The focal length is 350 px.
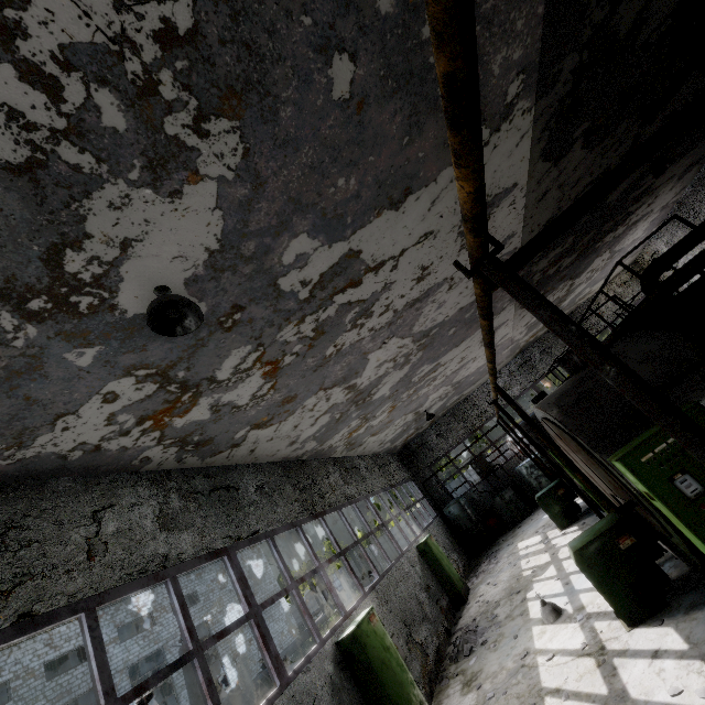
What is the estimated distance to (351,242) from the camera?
5.22m

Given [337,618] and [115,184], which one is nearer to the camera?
[115,184]

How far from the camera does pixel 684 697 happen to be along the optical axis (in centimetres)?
440

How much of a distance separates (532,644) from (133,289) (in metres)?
10.3

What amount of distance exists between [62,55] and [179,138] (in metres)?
0.82

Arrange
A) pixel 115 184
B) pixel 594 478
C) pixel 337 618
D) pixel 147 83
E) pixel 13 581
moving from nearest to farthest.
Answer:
1. pixel 147 83
2. pixel 115 184
3. pixel 13 581
4. pixel 594 478
5. pixel 337 618

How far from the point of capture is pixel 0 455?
4.40 metres

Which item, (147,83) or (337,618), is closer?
(147,83)

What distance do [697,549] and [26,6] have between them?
9220mm

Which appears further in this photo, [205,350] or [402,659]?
[402,659]

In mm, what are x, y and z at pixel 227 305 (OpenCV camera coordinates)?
(-1675, -627, 4723)

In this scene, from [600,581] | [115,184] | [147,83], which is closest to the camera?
[147,83]

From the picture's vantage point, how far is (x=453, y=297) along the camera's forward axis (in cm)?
901

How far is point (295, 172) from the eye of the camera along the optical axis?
12.6ft

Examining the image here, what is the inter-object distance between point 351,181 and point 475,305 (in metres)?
7.08

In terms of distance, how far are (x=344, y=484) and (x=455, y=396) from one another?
924 centimetres

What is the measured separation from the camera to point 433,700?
8562 millimetres

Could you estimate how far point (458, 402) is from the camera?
22094 mm

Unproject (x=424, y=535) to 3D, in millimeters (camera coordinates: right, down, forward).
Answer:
(3291, 8366, 16078)

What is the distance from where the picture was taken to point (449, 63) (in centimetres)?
108

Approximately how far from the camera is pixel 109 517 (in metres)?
5.54

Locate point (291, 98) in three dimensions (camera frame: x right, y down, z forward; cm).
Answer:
(-57, -235, 326)

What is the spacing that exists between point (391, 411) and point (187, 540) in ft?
29.5
